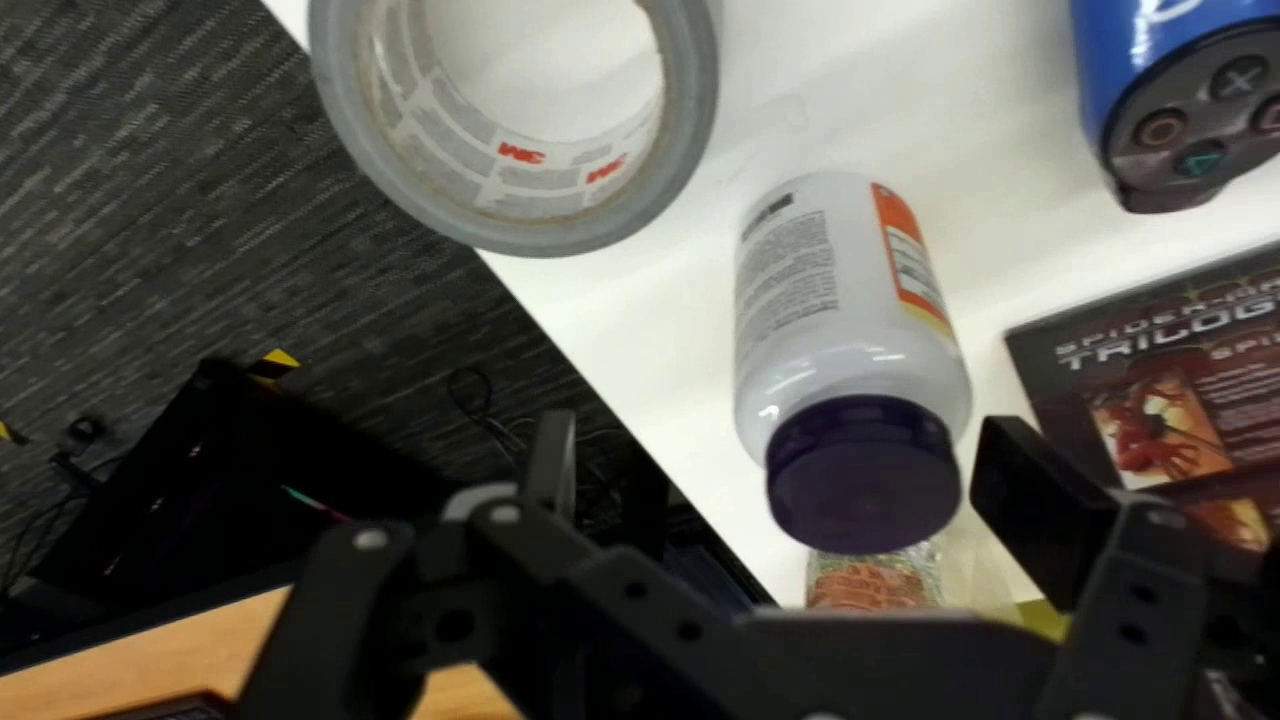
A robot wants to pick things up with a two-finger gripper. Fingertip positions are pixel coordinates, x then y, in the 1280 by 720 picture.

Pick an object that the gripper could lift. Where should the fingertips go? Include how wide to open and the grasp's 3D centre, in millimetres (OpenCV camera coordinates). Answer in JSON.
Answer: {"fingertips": [[704, 343], [976, 451]], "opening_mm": 83, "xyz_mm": [54, 11, 195]}

